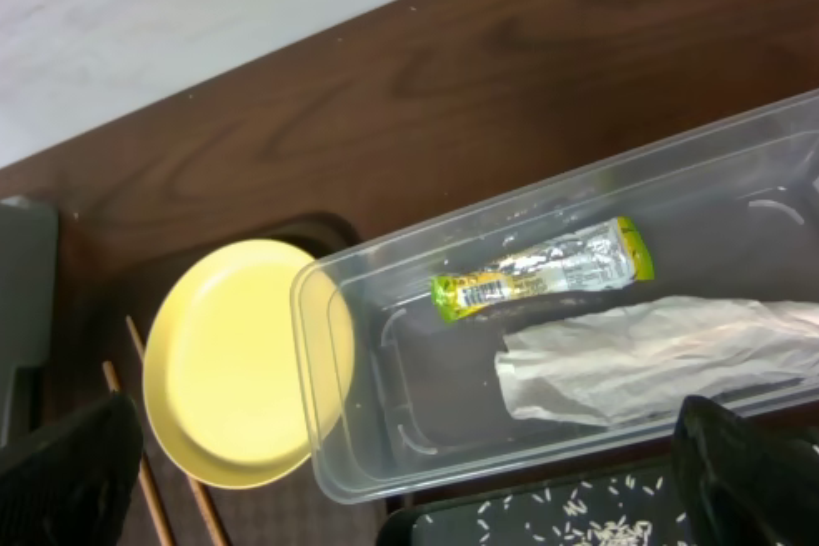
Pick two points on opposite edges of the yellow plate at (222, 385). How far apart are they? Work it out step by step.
Actual size ≈ 18.5 cm
Opposite edges: (225, 486), (229, 245)
Size in pixels = √((229 − 225)² + (486 − 245)²) = 241 px
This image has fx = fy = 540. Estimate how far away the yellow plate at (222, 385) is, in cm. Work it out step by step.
Depth = focal length × actual size / size in pixels = 540 × 18.5 / 241 = 41.5 cm
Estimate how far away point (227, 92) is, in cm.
52.3
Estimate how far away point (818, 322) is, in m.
0.291
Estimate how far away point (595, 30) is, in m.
0.413
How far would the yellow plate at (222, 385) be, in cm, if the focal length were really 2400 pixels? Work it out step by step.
Depth = focal length × actual size / size in pixels = 2400 × 18.5 / 241 = 184.2 cm
